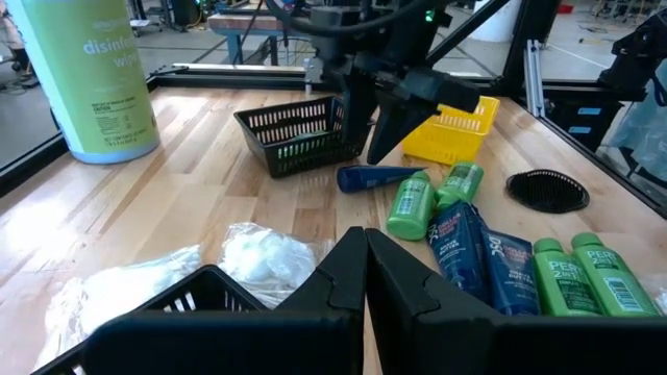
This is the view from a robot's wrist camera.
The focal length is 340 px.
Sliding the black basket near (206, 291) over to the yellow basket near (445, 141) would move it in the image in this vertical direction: up.
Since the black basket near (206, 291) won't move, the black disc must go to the left in the image to meet it.
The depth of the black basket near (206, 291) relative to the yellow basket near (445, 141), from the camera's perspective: closer.
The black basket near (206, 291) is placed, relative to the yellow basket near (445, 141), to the left in this shot.
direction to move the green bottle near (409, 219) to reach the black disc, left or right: right
